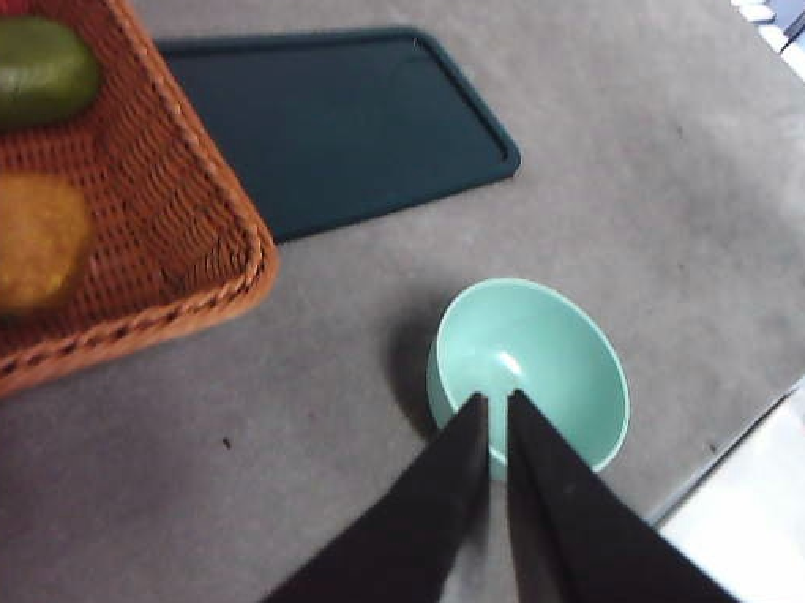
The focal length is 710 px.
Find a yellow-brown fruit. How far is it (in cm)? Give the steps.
Pixel: (29, 240)
Edge pixels: (35, 309), (39, 172)
Size in pixels = √((39 - 35)² + (309 - 172)²) = 137 px
Actual size ≈ 6.1 cm
Depth = focal length × actual size / size in pixels = 710 × 6.1 / 137 = 31.6 cm
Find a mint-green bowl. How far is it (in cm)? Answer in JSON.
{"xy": [535, 349], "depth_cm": 44.6}
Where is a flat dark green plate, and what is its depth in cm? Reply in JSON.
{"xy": [338, 122], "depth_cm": 50.4}
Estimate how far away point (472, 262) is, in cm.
49.3
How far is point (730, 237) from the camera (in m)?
0.670
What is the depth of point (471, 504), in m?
0.093
